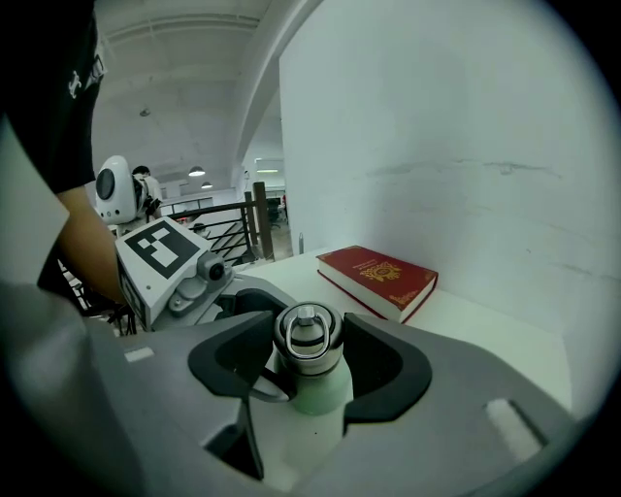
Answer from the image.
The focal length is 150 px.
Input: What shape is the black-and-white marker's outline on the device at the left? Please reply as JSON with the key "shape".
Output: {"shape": "square"}
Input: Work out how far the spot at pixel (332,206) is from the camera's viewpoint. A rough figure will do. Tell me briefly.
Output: I'd estimate 592 mm.
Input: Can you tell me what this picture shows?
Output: A fisheye view from a gripper shows its dark jaws around a pale green bottle with a metal lid, on a white surface near a red book, with a person, another device carrying a black-and-white marker and a railing in the background.
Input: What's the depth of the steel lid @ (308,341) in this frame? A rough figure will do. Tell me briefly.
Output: That's 82 mm.
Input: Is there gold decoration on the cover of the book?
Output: Yes, the book's cover has a gold design on it.
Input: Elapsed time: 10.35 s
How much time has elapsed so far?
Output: The elapsed time is 10.35 s.
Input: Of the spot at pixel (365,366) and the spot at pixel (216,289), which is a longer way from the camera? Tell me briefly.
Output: The spot at pixel (216,289) is the farther one.
